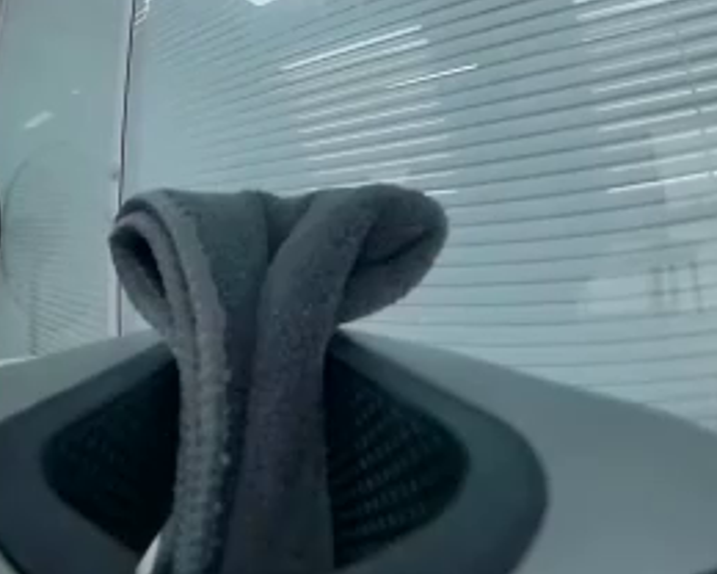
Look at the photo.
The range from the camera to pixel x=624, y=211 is 40.6 centimetres.
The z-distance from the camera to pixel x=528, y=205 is 44.5 centimetres.
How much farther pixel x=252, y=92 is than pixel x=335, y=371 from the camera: 47.0 centimetres.
